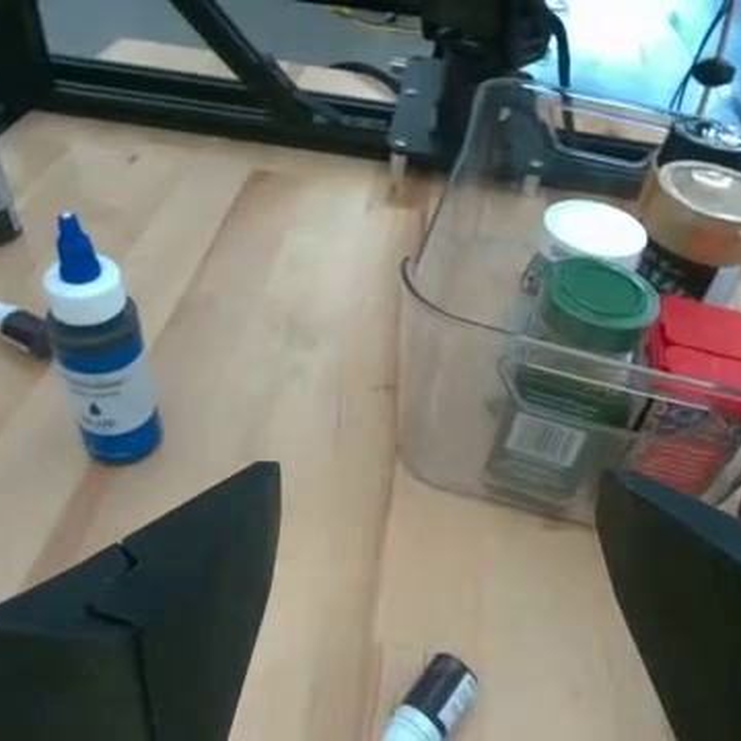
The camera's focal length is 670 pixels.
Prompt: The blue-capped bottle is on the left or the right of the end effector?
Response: That's left.

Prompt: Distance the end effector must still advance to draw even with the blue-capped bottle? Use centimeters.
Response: About 14.7 centimetres.

